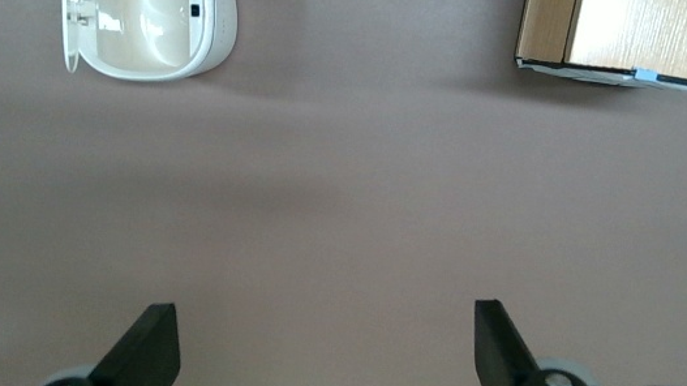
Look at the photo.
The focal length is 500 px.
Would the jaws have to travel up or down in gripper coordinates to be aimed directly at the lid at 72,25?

It's up.

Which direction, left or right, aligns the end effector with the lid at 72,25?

It's left for the lid at 72,25.

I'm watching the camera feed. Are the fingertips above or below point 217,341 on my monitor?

The fingertips appear above point 217,341 in the photo.

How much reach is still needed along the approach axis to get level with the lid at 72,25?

About 31.0 cm.

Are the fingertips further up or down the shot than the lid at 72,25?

The fingertips are further down in the shot.

